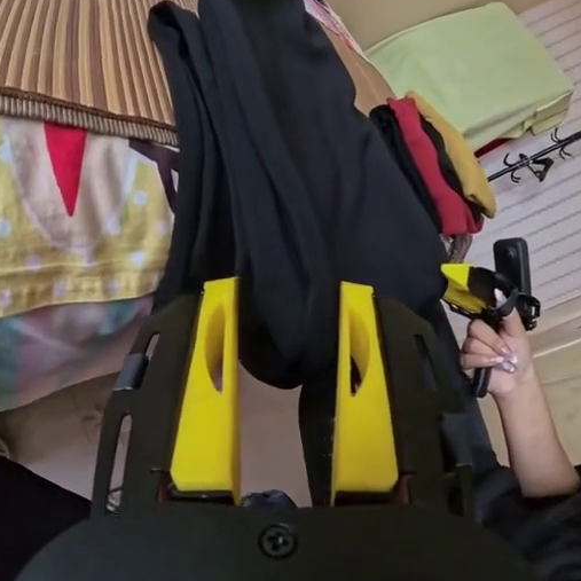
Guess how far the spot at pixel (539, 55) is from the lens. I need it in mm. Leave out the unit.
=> 1525
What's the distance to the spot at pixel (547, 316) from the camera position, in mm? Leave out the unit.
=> 2073
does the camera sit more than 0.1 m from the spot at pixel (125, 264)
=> Yes
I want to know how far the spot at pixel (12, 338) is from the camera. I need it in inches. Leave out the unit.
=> 5.9
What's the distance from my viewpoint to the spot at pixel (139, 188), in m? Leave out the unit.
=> 0.186
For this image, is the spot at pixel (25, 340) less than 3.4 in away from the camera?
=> No
